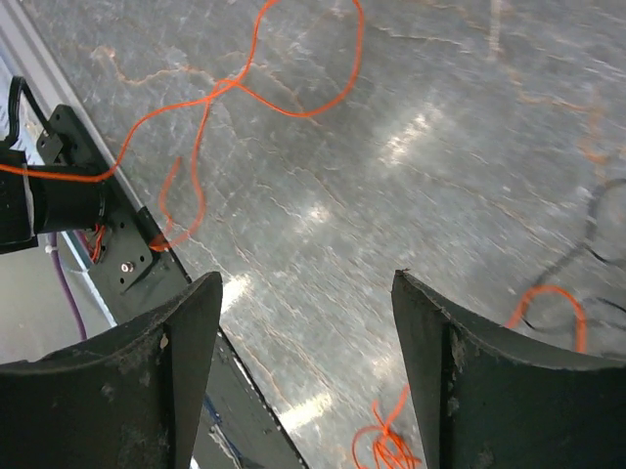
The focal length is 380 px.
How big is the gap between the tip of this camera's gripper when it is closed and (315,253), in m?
0.142

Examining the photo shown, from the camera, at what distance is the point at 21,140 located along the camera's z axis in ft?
1.430

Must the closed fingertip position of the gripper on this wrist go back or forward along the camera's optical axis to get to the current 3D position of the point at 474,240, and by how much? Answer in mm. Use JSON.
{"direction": "forward", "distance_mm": 90}

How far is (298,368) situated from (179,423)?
22.2cm

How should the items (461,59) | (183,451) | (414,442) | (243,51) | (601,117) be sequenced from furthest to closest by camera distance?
(243,51) > (414,442) > (461,59) > (601,117) > (183,451)

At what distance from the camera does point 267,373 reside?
327mm

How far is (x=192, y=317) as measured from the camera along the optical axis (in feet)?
0.366

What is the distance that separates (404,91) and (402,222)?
8.5 centimetres

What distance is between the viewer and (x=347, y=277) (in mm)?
282

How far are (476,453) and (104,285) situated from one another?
412mm

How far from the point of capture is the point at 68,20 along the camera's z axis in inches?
15.03

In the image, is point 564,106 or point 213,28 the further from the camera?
point 213,28

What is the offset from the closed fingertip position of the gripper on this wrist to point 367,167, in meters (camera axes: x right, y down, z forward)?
(0.041, -0.065, 0.115)

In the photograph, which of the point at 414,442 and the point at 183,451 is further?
the point at 414,442

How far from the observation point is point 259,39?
0.289 meters

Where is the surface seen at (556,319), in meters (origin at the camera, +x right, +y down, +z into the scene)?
(0.146, 0.051, 0.225)

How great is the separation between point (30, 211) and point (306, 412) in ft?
0.906

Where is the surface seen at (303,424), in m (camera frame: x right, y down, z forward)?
(-0.006, 0.158, 0.317)

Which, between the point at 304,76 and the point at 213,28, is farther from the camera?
the point at 213,28

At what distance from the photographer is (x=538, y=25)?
210 millimetres

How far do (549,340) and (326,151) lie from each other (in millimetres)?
188

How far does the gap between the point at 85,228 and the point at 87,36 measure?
0.189 m

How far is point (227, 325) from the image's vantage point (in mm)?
340

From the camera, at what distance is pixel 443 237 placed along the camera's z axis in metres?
0.248

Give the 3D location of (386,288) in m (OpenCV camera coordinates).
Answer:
(0.053, 0.038, 0.270)

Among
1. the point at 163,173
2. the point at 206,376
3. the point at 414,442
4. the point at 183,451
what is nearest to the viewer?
the point at 183,451

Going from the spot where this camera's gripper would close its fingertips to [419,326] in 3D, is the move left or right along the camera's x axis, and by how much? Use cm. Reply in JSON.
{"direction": "right", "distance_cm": 3.4}
